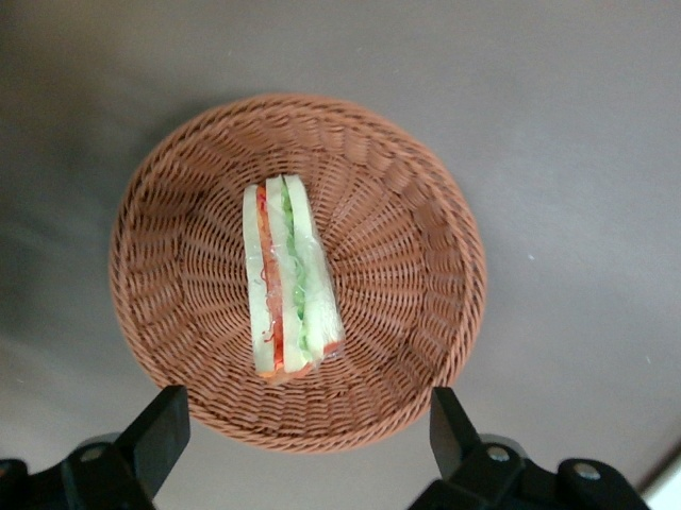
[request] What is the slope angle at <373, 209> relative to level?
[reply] 6 deg.
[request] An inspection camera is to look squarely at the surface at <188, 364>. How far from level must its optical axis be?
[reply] 42 deg.
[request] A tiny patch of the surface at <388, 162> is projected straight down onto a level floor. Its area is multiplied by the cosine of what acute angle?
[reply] 56 deg.
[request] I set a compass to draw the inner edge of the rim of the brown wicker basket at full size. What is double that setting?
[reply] 10.7 inches.
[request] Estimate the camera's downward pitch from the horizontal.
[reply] 75 deg.
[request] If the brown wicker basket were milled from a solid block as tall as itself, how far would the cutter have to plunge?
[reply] 1.7 inches.
